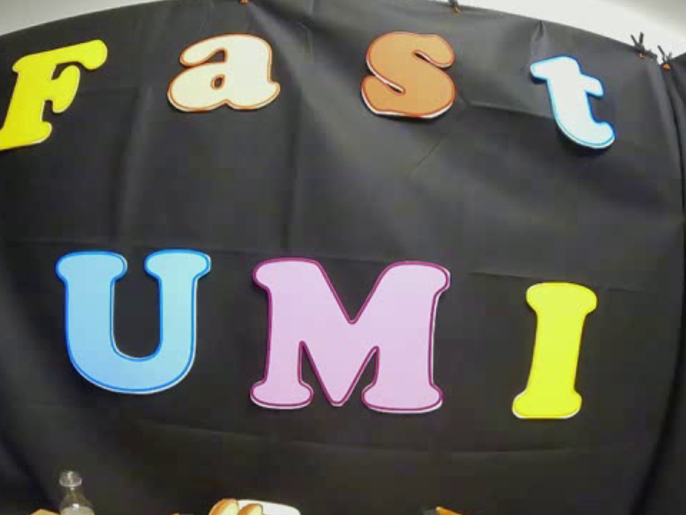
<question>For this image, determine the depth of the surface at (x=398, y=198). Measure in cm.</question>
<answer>87.1 cm.</answer>
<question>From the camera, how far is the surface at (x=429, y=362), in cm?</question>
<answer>82.6 cm.</answer>
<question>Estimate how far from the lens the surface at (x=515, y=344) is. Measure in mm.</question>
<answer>834 mm.</answer>
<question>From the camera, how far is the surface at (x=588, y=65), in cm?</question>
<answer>93.3 cm.</answer>
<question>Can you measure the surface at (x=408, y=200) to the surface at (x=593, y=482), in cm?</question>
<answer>80.7 cm.</answer>
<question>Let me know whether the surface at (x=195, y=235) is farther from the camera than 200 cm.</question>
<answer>No.</answer>
